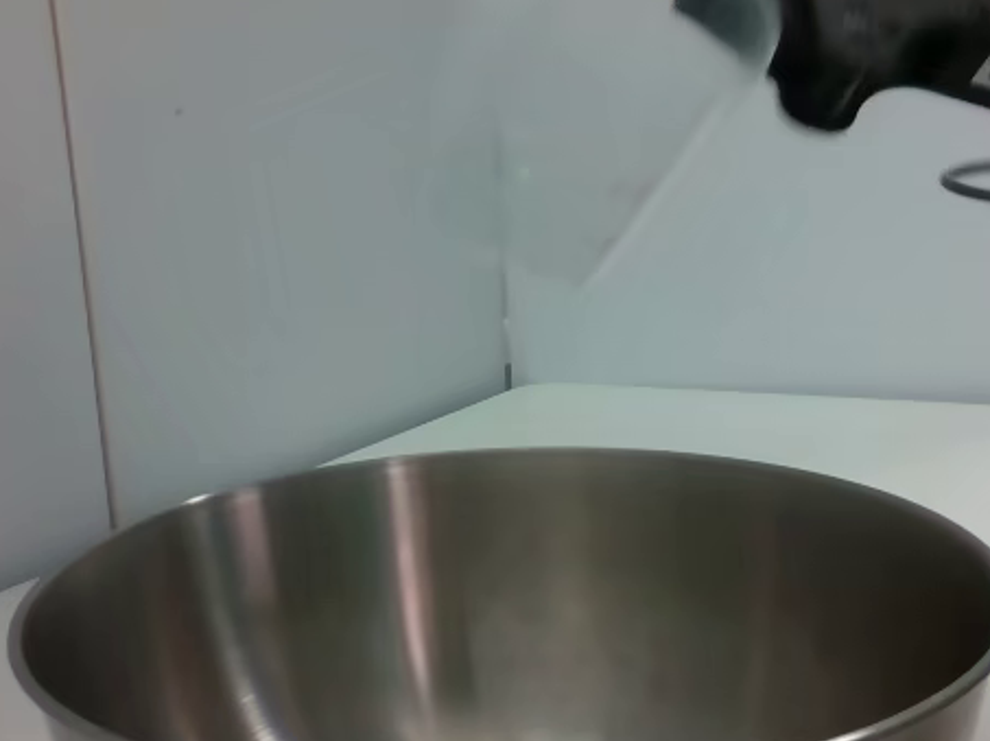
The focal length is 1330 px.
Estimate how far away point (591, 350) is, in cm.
97.5
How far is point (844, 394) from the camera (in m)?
0.877
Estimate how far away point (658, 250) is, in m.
0.929
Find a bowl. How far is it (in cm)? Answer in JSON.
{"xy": [521, 700], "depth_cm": 40.1}
